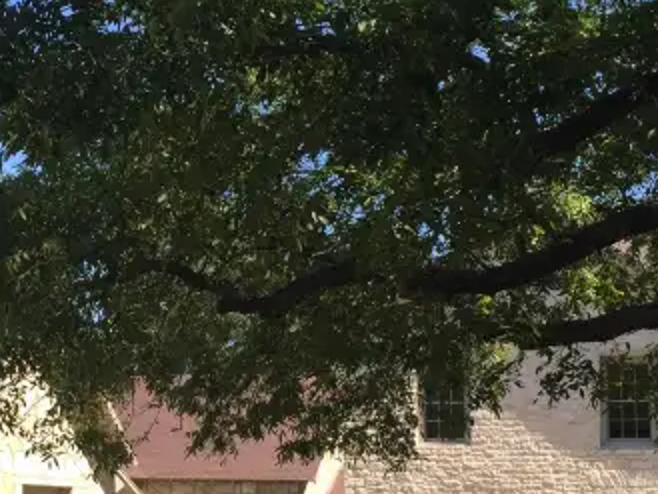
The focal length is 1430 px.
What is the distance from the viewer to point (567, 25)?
924cm

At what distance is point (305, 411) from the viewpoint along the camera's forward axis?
12.5 meters

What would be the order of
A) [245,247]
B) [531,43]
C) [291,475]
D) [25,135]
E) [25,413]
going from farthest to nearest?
1. [291,475]
2. [25,413]
3. [245,247]
4. [531,43]
5. [25,135]

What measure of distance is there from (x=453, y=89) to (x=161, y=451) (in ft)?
93.8

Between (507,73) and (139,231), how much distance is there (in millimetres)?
2999

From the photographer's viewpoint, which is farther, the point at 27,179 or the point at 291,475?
the point at 291,475

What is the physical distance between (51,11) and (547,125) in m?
3.36

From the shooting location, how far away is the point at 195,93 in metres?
8.00

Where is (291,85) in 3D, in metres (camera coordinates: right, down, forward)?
(-0.26, -1.06, 9.57)

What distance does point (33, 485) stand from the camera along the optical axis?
72.9 ft

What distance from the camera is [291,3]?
8.51m

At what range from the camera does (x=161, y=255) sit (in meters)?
10.5

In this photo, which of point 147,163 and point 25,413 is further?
point 25,413

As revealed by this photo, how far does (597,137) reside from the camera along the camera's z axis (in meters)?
10.2

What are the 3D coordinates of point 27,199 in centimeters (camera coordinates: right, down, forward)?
(-160, -26, 750)

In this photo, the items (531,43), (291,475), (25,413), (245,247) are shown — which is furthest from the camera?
(291,475)

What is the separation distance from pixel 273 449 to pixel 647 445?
449 inches

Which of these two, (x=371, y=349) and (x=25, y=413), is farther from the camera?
(x=25, y=413)

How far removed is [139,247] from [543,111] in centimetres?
284

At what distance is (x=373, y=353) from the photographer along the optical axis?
11.2 metres

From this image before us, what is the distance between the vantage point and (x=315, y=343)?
35.3 feet

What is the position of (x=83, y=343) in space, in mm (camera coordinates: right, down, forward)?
(-1687, 655, 9684)

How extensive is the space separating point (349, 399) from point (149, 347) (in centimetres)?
235
